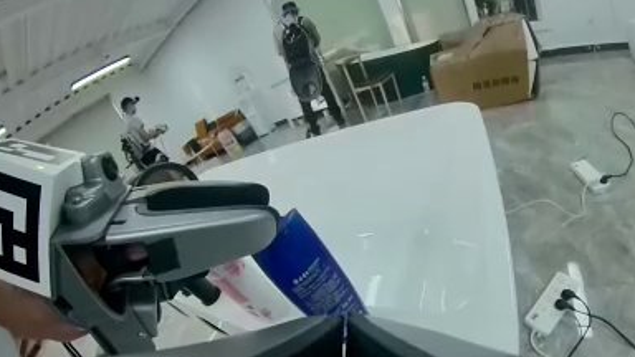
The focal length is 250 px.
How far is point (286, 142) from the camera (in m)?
3.311
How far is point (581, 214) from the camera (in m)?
0.816
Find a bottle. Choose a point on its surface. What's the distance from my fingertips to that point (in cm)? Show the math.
Where the fingertips would meet: at (335, 309), depth ≈ 10.7 cm
Bottle: at (305, 260), depth ≈ 18.0 cm
Forward = object depth - fingertip depth = 18.0 - 10.7 = 7.3 cm
Right of the fingertips ≈ -2.7 cm
Down from the fingertips ≈ -0.3 cm
Distance = √(forward² + right² + down²) = √(7.3² + (-2.7)² + (-0.3)²) = 7.8 cm
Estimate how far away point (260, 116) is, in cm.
426.3
